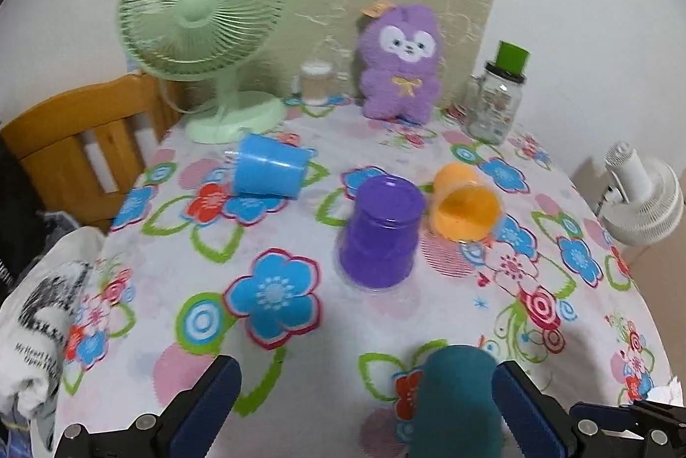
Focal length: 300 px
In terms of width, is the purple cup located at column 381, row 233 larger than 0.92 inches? Yes.
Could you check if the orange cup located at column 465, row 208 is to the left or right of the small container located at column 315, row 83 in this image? right
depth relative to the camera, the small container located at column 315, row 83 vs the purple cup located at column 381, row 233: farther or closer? farther
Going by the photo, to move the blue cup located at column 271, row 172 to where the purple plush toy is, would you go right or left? right
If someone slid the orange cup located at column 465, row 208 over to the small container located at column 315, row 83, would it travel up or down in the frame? up
